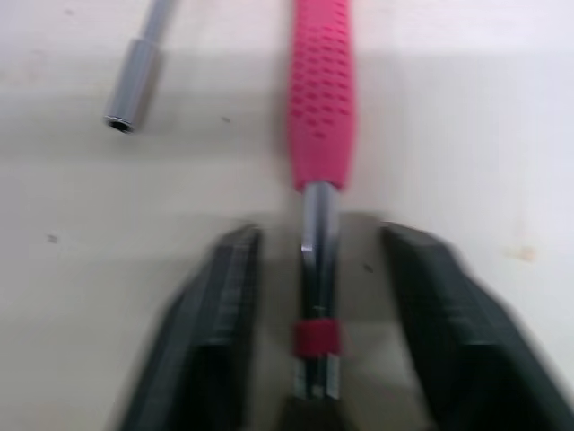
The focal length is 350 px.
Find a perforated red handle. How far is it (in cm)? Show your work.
Position in the image: (321, 103)
Opposite edges: (290, 94), (352, 94)
Span in the image = 352 - 290 = 62 px
Actual span ≈ 1.8 cm
Distance = focal length × actual span / span in the image = 350 × 1.8 / 62 = 10.2 cm
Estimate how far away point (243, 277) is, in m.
0.070
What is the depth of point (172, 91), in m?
0.118
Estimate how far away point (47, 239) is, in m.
0.108
